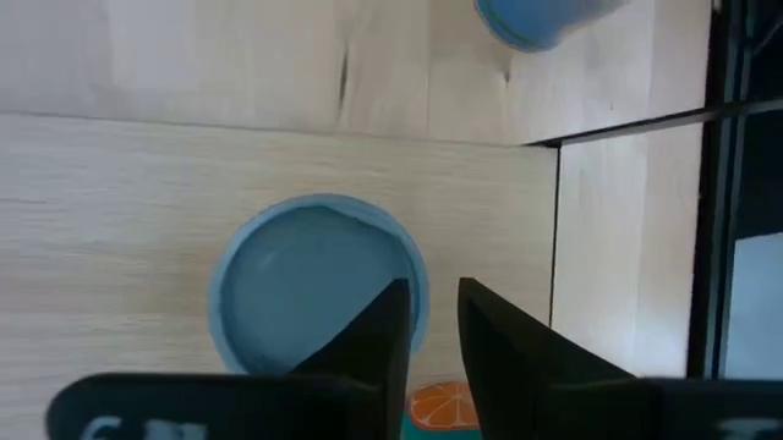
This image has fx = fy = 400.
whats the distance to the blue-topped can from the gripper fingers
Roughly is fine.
149 mm.

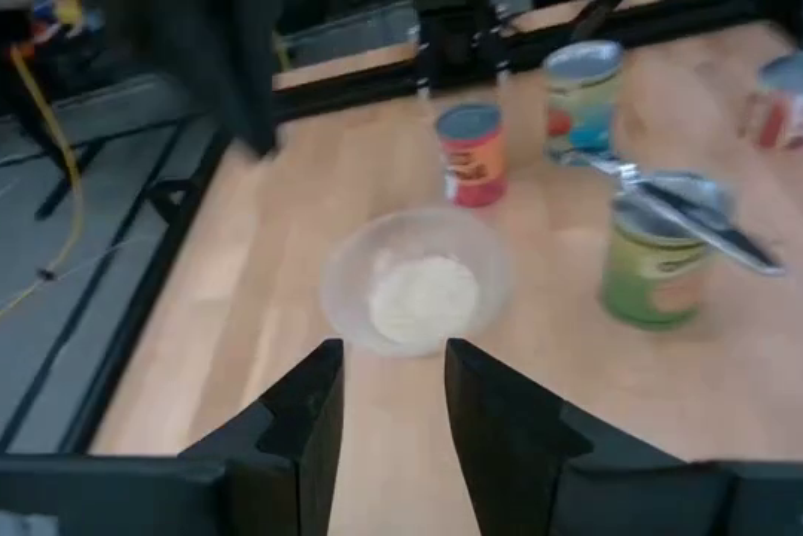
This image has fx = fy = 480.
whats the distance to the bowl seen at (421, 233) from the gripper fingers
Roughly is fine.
355 mm.

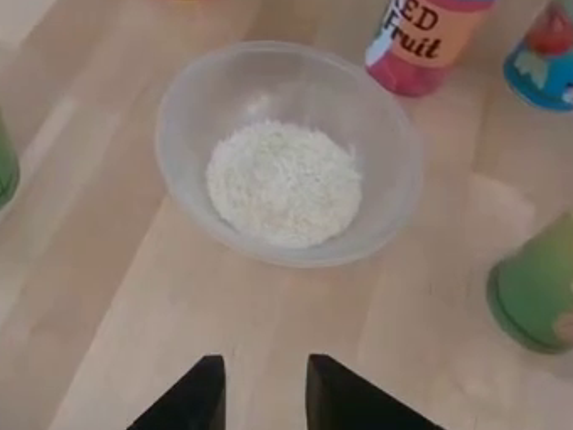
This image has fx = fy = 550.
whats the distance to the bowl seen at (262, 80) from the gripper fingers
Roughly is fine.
287 mm.

